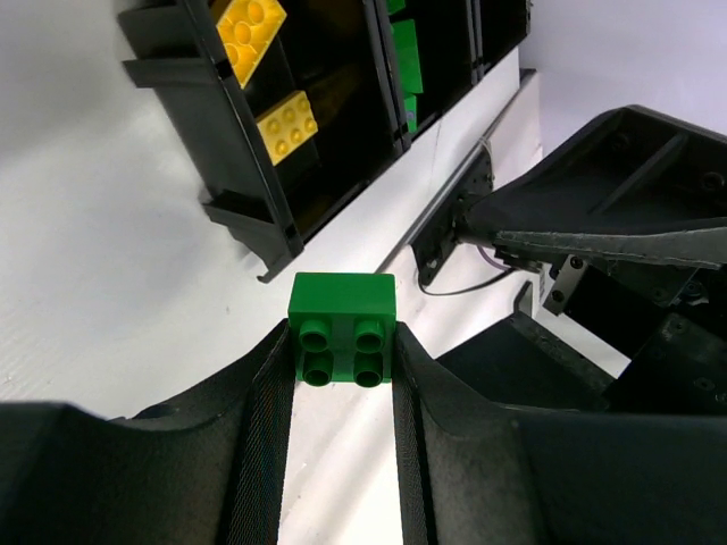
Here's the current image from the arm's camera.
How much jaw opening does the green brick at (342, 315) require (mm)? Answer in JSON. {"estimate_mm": 30}
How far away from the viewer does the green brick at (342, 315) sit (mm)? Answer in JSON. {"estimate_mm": 125}
